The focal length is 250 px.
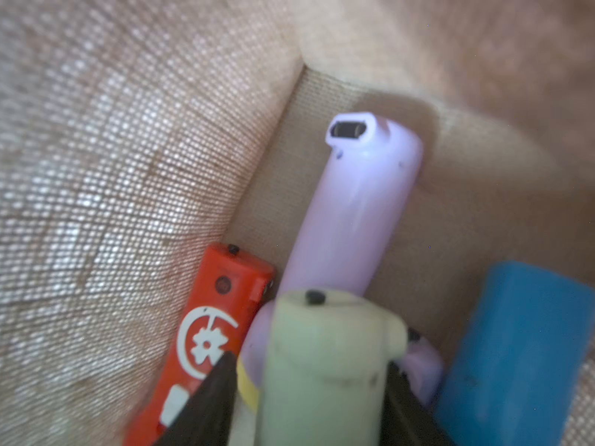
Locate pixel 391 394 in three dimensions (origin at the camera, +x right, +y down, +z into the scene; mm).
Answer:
(27, 46, 71)

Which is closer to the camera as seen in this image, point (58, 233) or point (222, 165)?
point (58, 233)

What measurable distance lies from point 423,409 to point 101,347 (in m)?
0.128

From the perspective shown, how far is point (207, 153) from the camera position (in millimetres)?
100

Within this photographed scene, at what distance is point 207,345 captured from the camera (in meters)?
0.127

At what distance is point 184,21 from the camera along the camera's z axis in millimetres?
69

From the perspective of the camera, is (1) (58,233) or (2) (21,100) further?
(1) (58,233)

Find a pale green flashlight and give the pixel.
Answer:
(326, 347)

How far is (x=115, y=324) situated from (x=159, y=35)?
0.353ft

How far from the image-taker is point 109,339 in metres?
0.112

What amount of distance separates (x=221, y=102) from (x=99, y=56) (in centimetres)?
3.6

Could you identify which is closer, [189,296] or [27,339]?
[27,339]

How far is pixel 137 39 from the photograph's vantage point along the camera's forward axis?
64 mm

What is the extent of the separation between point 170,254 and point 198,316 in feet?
0.108

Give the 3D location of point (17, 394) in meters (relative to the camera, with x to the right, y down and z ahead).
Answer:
(-0.100, 0.057, 0.091)

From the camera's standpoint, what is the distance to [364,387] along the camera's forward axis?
7.0cm

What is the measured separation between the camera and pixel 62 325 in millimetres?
93

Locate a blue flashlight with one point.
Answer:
(515, 347)

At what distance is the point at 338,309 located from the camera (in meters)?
0.077
